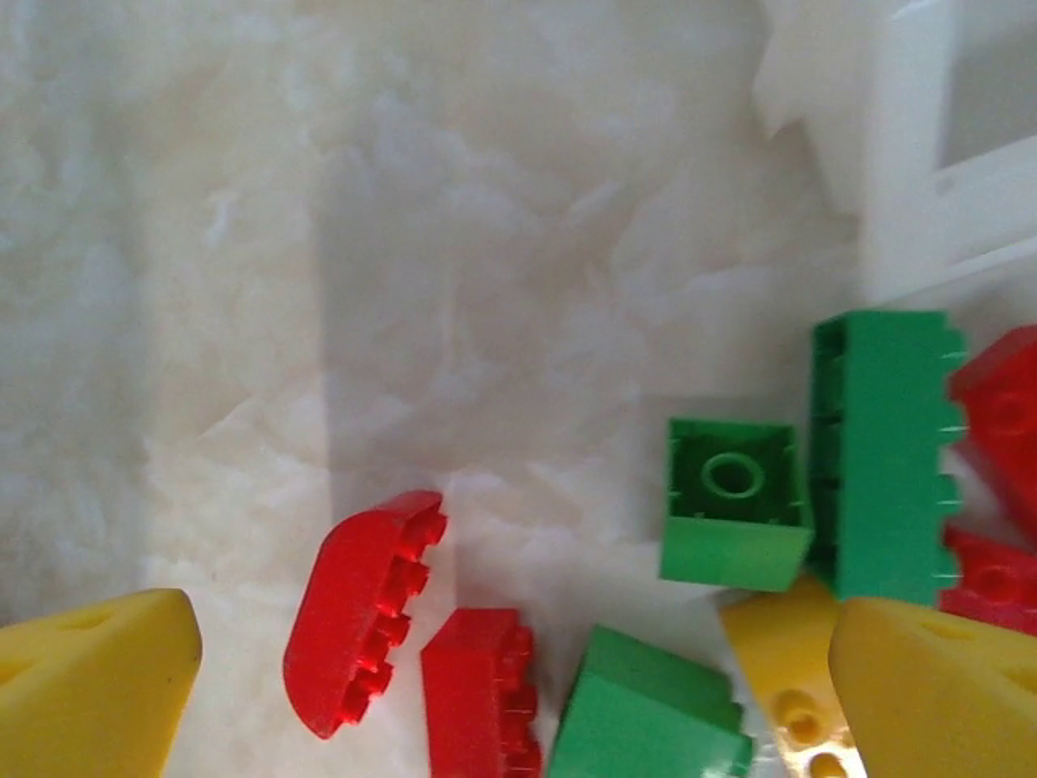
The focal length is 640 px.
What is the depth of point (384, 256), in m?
0.191
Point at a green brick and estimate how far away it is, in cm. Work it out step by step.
Position in the image: (883, 417)
Opposite edges: (811, 454), (939, 458)
Span in pixels = sqrt((939 - 811)**2 + (458 - 454)**2) = 128 px
Actual span ~ 2.9 cm
Distance = focal length * actual span / span in pixels = 640 * 2.9 / 128 = 14.5 cm
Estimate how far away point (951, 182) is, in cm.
11.6
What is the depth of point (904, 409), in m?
0.133
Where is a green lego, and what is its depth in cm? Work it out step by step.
Position in the image: (650, 713)
Opposite edges: (569, 700), (752, 752)
Span in pixels = sqrt((752 - 569)**2 + (752 - 700)**2) = 190 px
Actual span ~ 4.3 cm
Distance = focal length * actual span / span in pixels = 640 * 4.3 / 190 = 14.5 cm
